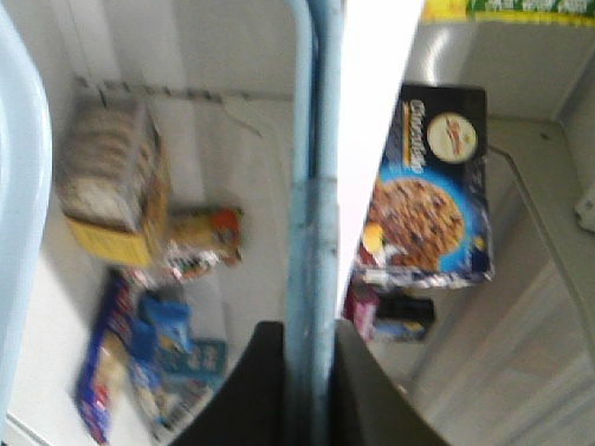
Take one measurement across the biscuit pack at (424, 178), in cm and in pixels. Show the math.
Physical size: about 16.5 cm
Opposite edges: (424, 86), (424, 286)
Size in the image = 286 - 86 = 200 px
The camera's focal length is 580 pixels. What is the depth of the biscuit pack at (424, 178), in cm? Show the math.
Distance from the camera = focal length * physical size / size in the image = 580 * 16.5 / 200 = 47.9 cm
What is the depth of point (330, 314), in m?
0.100
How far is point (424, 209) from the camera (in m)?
0.464
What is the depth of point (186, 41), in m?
0.640
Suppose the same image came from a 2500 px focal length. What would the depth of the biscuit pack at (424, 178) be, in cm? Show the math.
Distance from the camera = focal length * physical size / size in the image = 2500 * 16.5 / 200 = 206.2 cm
